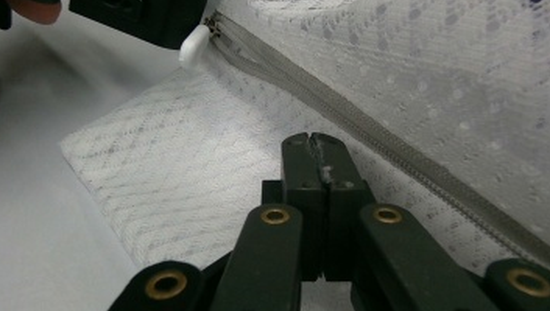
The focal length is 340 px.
How much distance lies between the point at <212, 92> and the point at <176, 30>, point to point? Use cm. Answer in a sentence. -> Measured point to point, the point at <212, 92> and the point at <176, 30> are 3.3 cm apart.
What's the distance from my viewpoint to the point at <176, 30>? Use cm. Answer in a sentence. -> The range from the camera to the point at <176, 30> is 11.9 cm.
What distance is the point at <89, 83> from the camera at? Use cm. Answer in a sentence. -> The distance between the camera and the point at <89, 83> comes out to 16.2 cm.
Camera-wise, the point at <412, 240> or the point at <212, 92>, which is closer? Answer in a sentence. -> Out of the point at <412, 240> and the point at <212, 92>, closest to the camera is the point at <412, 240>.
Which of the point at <231, 112> and the point at <419, 299> is at the front, depth-wise? Answer in a sentence. -> In this photo, of the point at <231, 112> and the point at <419, 299>, the one closer to the camera is the point at <419, 299>.
Checking: how far is the point at <75, 165> from my camera right now? Use cm. Answer in a sentence. -> The range from the camera to the point at <75, 165> is 13.5 cm.
How far is it from the point at <75, 165> over to the point at <89, 83>? Use cm. Answer in a sentence. -> The straight-line distance between the point at <75, 165> and the point at <89, 83> is 4.8 cm.
